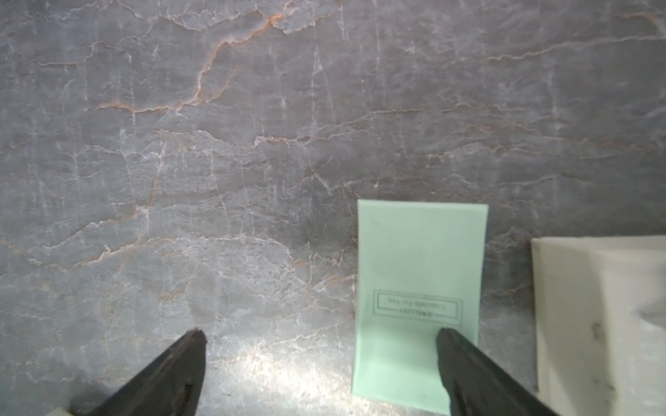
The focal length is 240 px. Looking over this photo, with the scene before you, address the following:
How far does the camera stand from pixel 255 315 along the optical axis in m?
0.142

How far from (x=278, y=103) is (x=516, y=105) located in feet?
0.401

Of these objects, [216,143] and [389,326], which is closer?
[389,326]

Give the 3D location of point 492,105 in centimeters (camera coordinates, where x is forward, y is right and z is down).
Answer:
(12.1, 7.8, -4.7)

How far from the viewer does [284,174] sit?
138mm

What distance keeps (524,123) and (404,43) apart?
70 millimetres

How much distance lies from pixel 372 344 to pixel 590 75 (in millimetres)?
150

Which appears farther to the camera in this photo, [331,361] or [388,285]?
[331,361]

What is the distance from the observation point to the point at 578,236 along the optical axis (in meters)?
0.115

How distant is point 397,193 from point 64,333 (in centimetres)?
25.1

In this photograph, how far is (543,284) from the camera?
0.108 metres

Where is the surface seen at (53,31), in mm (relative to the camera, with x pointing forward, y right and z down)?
(164, -205, -121)

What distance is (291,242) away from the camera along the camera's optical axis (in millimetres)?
138

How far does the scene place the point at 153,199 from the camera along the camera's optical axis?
153 mm

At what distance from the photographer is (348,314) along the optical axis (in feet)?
0.438

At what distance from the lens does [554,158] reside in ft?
0.384

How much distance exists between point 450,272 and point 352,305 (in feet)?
0.189

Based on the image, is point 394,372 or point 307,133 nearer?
point 394,372

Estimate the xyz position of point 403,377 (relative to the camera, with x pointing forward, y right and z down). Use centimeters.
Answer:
(10.1, 2.9, 6.5)

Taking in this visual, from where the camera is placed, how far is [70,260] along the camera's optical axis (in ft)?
0.539

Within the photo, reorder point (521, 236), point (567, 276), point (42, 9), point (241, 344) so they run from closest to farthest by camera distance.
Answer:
point (567, 276)
point (521, 236)
point (241, 344)
point (42, 9)

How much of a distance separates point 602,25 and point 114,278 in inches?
11.90

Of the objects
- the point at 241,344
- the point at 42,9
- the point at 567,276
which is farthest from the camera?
the point at 42,9
